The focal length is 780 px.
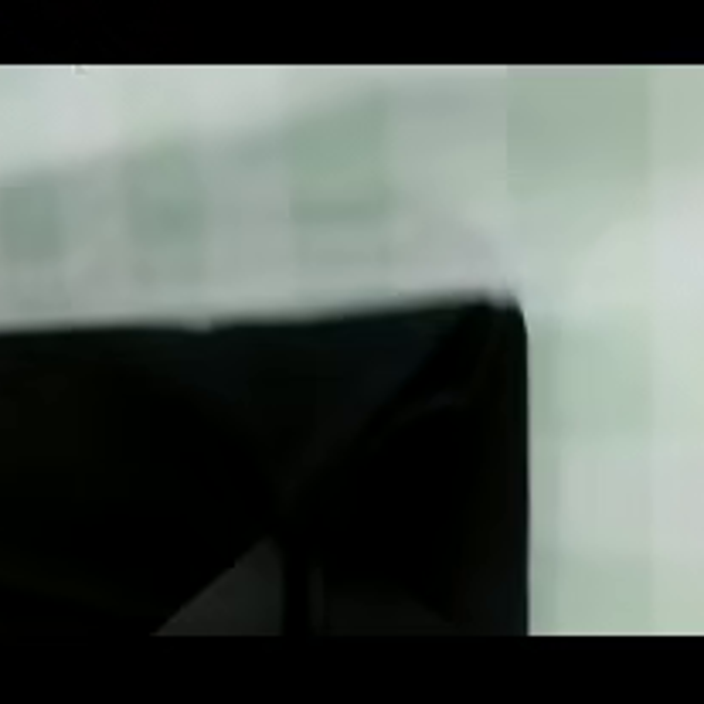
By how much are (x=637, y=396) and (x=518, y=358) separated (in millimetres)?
37

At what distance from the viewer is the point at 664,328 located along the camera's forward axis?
242 mm

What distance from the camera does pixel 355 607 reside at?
14.1 cm

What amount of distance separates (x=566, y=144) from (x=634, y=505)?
11.5 centimetres

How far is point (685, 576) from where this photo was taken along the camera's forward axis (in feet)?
0.828

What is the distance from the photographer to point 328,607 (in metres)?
0.156

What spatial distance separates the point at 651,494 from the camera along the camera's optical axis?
252 millimetres

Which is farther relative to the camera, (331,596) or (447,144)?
(447,144)

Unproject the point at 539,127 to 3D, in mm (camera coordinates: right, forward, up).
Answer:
(57, 249, 69)

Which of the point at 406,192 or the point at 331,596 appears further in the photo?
the point at 406,192

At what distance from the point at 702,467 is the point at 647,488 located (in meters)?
0.017

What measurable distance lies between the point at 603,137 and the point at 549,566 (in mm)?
140

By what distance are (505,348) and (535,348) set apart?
0.033 ft

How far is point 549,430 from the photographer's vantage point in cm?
26.1

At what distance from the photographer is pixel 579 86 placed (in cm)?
24.4

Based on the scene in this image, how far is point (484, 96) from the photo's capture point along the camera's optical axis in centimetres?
25.5

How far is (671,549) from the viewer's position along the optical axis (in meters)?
0.253

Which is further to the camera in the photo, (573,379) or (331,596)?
(573,379)

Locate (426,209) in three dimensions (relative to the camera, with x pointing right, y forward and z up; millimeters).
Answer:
(25, 267, 48)

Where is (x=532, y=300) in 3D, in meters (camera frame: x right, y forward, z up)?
(0.058, 0.257, 0.016)
